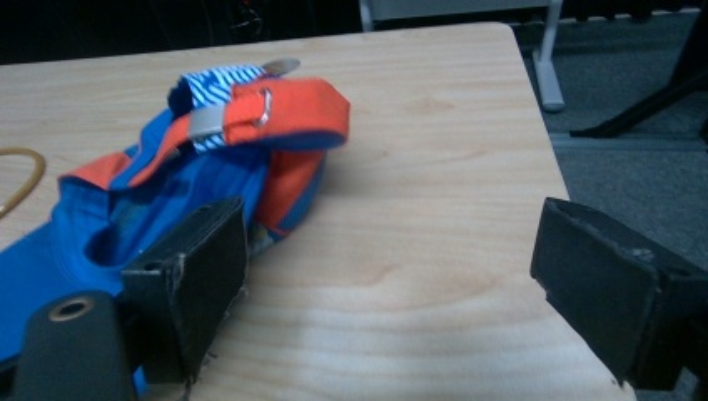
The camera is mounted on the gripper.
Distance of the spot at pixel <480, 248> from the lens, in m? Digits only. 0.185
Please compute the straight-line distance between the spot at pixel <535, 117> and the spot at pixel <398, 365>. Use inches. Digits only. 8.1
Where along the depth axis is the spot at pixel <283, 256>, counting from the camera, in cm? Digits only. 20.1
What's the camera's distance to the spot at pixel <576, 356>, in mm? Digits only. 140
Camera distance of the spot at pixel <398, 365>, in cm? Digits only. 14.8
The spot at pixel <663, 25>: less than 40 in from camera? no
